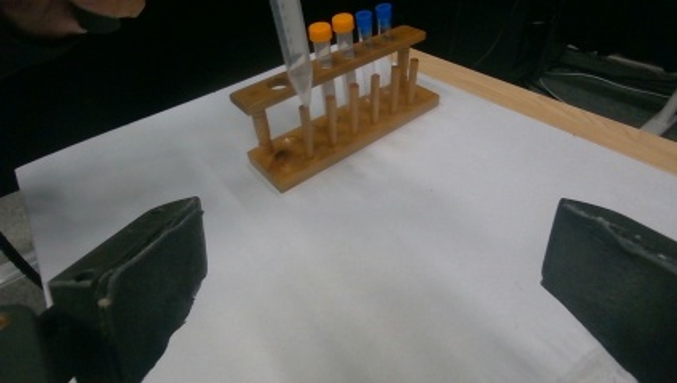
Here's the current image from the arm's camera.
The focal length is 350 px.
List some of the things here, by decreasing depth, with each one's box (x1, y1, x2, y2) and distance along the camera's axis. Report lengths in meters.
- blue capped tube: [375, 3, 393, 86], 0.505 m
- clear plastic tube: [375, 3, 393, 40], 0.376 m
- wooden test tube rack: [230, 26, 439, 192], 0.361 m
- clear plastic tube: [354, 10, 377, 94], 0.352 m
- blue capped tube: [354, 10, 372, 49], 0.352 m
- clear plastic tube: [332, 13, 358, 102], 0.336 m
- clear plastic tube: [308, 21, 335, 101], 0.322 m

